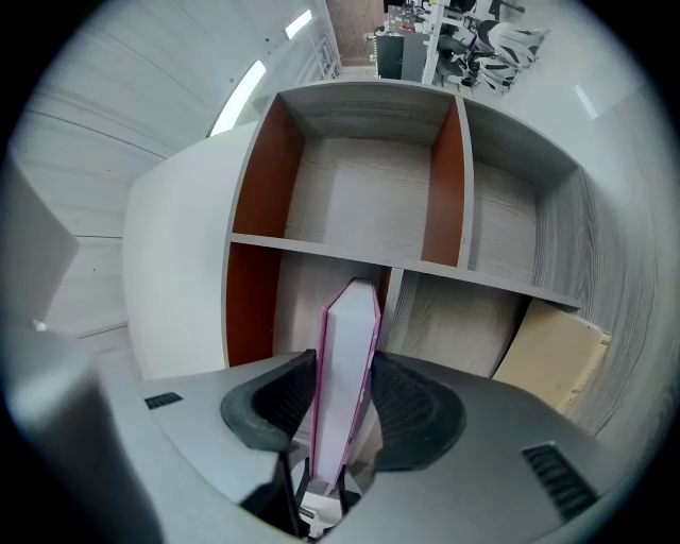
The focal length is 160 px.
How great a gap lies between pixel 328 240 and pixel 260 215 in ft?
0.42

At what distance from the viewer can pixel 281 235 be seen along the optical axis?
11.85 inches

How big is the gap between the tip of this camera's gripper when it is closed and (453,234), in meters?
0.18

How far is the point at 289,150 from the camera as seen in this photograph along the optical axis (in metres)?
0.25

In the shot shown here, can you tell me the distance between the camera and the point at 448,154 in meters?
0.17

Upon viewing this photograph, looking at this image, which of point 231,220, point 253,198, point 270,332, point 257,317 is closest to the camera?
point 231,220

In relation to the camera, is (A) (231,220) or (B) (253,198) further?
(B) (253,198)

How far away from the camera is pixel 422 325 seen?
0.28 meters

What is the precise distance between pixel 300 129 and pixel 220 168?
278 millimetres

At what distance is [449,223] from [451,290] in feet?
0.48

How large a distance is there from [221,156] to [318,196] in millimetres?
370

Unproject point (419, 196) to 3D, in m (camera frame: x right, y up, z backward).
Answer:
(0.144, 0.147, -0.266)

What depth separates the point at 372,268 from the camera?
29.4 centimetres

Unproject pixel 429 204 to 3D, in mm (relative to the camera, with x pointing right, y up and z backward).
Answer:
(159, 126, -255)

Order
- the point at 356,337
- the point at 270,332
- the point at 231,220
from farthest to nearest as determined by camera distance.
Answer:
1. the point at 270,332
2. the point at 231,220
3. the point at 356,337

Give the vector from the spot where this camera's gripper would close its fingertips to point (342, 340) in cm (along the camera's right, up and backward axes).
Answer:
(0.7, 0.8, 0.2)

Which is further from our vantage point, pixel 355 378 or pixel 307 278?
pixel 307 278

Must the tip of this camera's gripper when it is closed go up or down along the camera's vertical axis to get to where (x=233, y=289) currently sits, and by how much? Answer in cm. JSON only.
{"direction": "up", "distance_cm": 3.1}

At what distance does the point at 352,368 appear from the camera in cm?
10.5

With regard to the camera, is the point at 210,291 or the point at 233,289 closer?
the point at 233,289

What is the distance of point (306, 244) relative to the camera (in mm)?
166

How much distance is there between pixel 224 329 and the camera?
0.663 feet

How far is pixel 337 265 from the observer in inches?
11.94

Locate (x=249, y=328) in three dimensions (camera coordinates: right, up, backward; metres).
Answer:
(-0.164, -0.097, -0.253)

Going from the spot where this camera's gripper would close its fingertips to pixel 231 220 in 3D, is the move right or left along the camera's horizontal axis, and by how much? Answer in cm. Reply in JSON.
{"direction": "left", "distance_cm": 14.3}

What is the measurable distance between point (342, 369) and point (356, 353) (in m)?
0.02

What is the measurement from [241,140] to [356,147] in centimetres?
33.8
